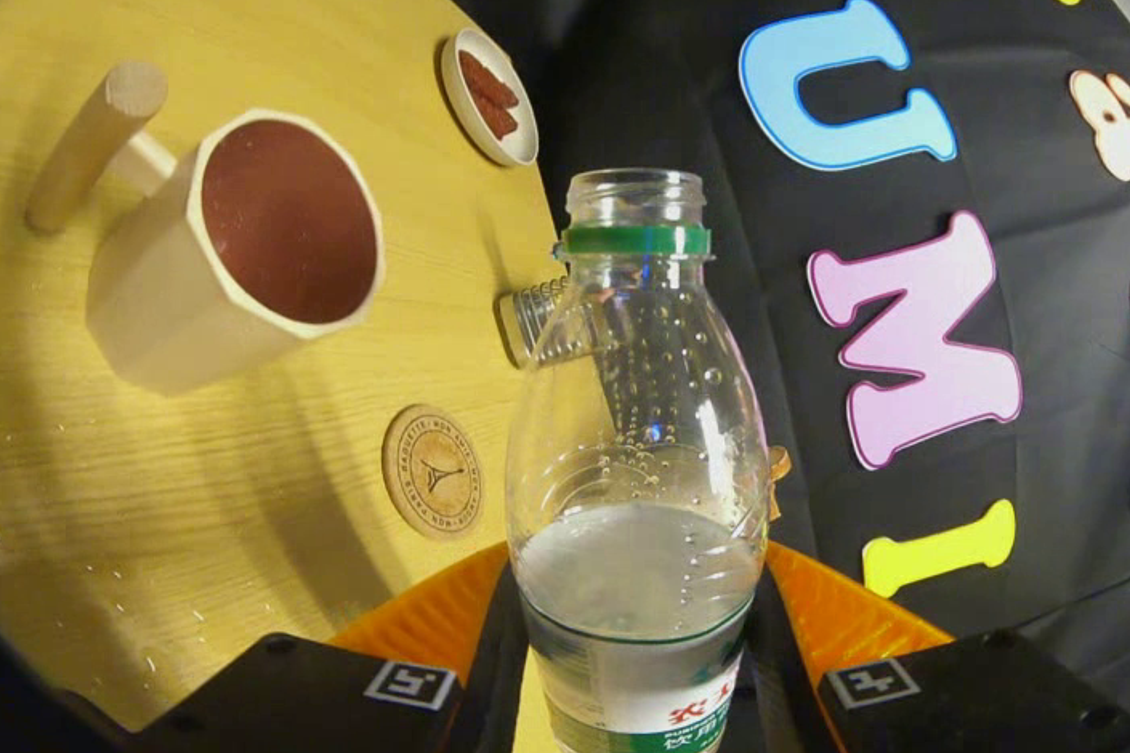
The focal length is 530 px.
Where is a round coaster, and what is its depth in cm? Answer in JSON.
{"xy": [433, 471], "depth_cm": 29.7}
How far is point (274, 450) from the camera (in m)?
0.20
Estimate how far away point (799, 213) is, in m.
0.68
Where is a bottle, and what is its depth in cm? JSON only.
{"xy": [638, 467], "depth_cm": 9.6}
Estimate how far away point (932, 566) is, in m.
0.67
